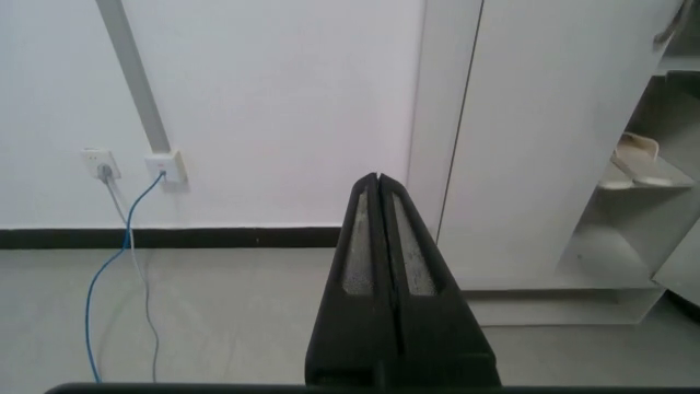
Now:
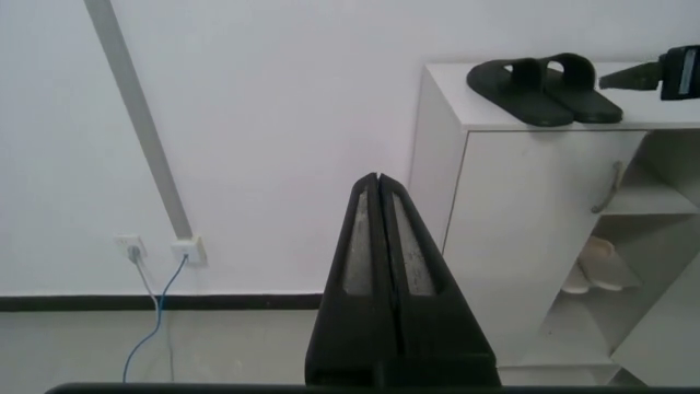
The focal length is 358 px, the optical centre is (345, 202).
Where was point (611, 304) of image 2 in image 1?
[655, 214]
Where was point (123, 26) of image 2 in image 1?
out of view
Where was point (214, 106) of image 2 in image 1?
out of view
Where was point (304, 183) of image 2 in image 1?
[295, 76]
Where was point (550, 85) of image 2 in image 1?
out of view
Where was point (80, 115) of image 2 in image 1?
out of view
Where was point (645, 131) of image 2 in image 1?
out of view
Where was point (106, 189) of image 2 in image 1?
[69, 85]
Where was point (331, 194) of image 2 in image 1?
[327, 91]
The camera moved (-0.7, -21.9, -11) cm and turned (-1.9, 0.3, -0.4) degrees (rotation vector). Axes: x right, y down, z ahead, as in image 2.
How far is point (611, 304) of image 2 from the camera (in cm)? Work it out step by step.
Match in image 1: (655, 214)
Lens distortion: too large to triangulate
Depth by eye ≈ 76.9 cm
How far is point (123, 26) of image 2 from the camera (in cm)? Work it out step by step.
Match in image 1: out of view, so can't triangulate
Depth by eye ≈ 58.3 cm
